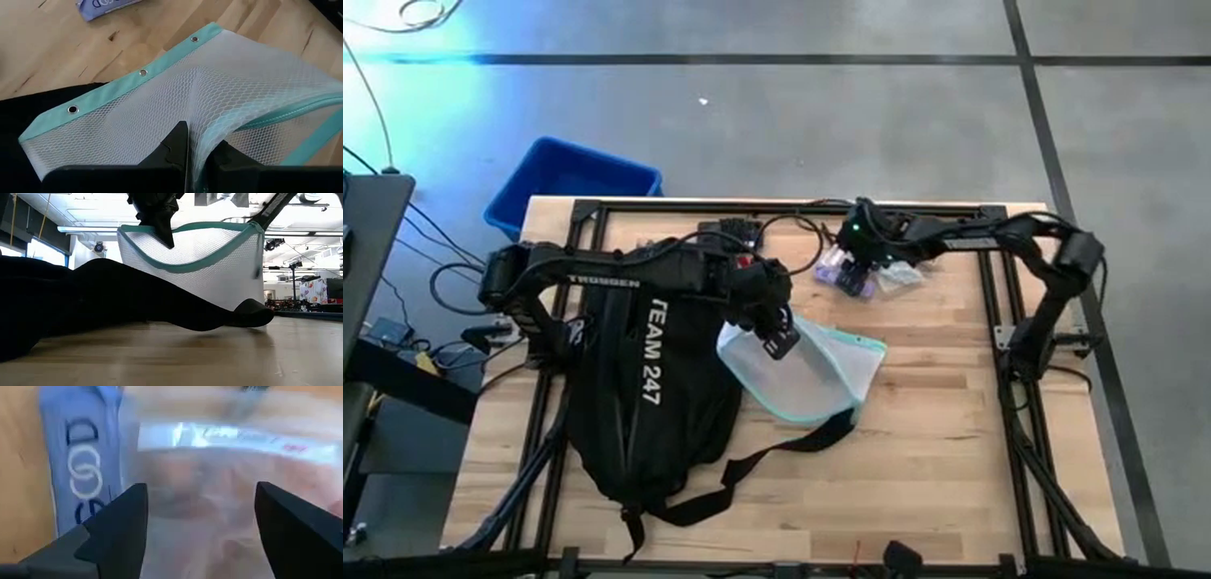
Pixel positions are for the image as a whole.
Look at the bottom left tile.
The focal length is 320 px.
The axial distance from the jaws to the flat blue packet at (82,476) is 1.9 centimetres.
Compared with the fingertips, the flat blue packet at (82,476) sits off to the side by 4.7 centimetres to the left.
